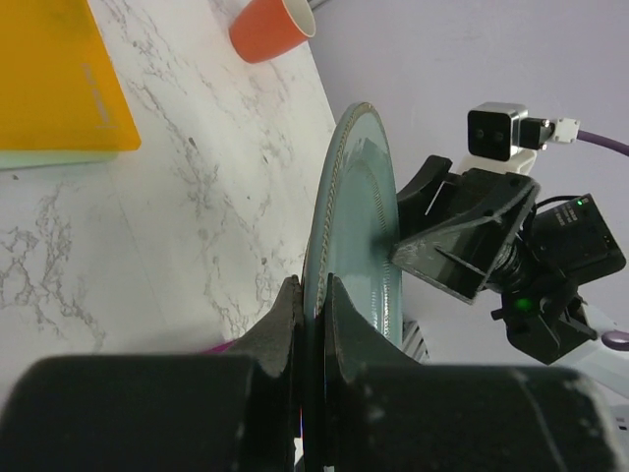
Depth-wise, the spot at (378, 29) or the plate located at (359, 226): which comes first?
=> the plate located at (359, 226)
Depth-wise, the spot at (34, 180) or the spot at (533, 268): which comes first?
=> the spot at (34, 180)
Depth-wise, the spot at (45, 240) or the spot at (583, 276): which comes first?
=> the spot at (45, 240)
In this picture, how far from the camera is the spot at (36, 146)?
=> roughly 27.2cm
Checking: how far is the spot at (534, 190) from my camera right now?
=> roughly 27.2cm
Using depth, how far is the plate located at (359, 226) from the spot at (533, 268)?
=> roughly 22.2cm
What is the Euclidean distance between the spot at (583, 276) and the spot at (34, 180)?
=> roughly 45.4cm
